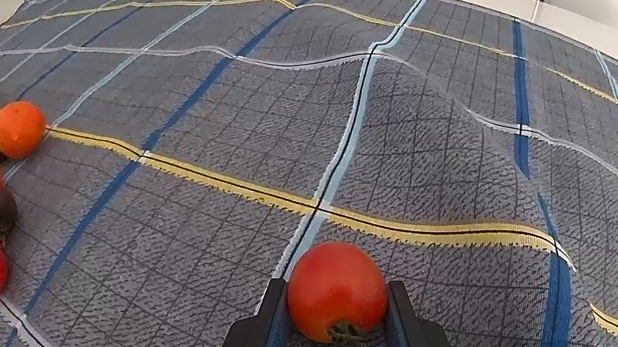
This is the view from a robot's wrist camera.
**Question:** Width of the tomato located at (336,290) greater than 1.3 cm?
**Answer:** yes

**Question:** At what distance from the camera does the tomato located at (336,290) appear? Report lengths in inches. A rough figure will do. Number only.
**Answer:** 4

